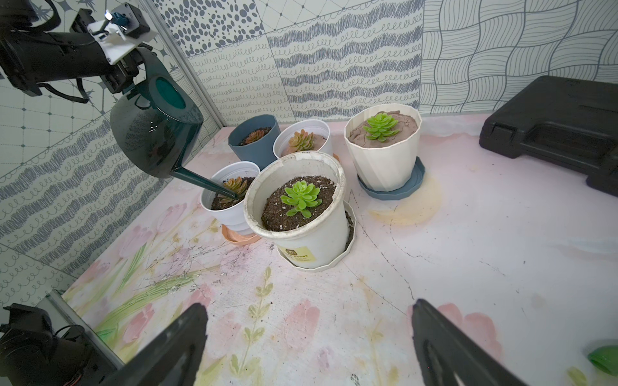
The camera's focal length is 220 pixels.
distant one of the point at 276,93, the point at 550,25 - The point at 276,93
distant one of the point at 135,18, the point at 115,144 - The point at 115,144
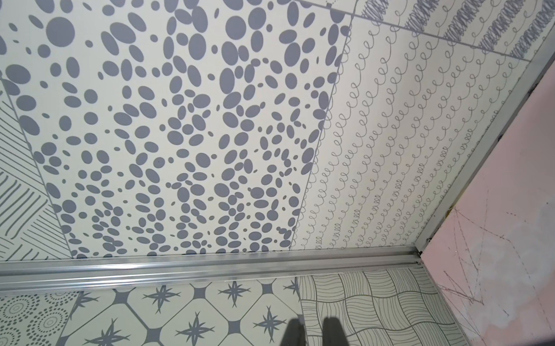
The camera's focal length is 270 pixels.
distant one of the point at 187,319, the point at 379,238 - The point at 379,238
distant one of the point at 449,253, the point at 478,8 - The point at 449,253
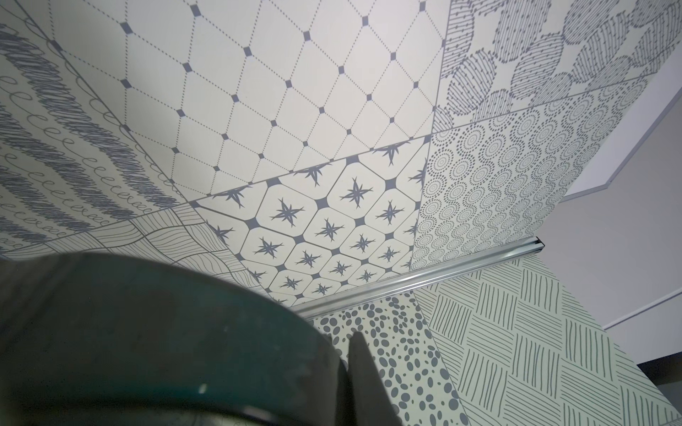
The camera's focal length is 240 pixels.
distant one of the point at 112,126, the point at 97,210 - The point at 97,210
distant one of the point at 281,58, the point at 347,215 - The point at 347,215
